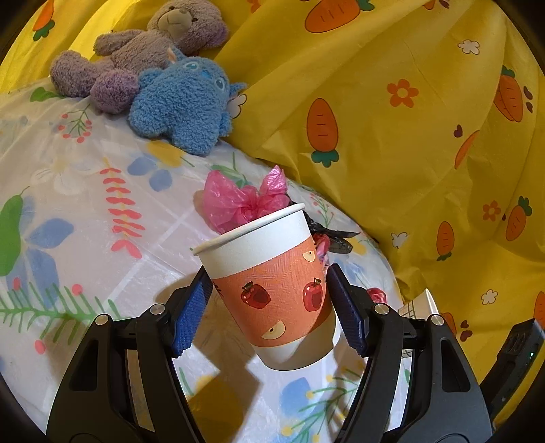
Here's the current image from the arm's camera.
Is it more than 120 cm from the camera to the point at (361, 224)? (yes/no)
no
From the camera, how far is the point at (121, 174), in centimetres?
about 19.8 cm
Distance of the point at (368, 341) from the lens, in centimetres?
about 6.2 cm
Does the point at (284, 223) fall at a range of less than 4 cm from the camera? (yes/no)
no
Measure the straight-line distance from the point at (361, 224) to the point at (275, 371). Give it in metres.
about 0.457 m
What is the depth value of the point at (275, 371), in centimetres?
about 15.3 cm
